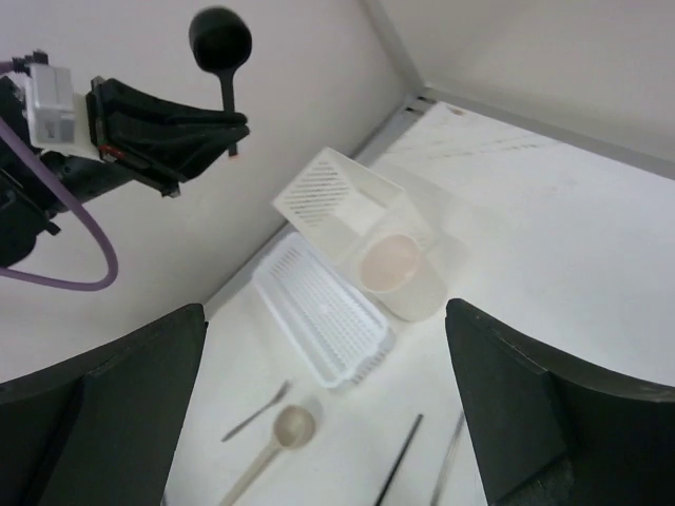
Q1. Which is closest to the camera between the spot at pixel (269, 292) and the spot at pixel (142, 423)?
A1. The spot at pixel (142, 423) sits closer.

Q2. Determine the distance from the spot at pixel (274, 337) to the spot at pixel (148, 235).
A2. It comes to 0.320 m.

Q3. Check: the spot at pixel (304, 157) nearer than 0.6 m to camera? True or false?
A3. False

Q4. Could you estimate how far the spot at pixel (630, 104) is from the camera?
A4. Maybe 0.431 m.

Q5. depth from camera for the spot at pixel (427, 486)
A5. Roughly 0.385 m.

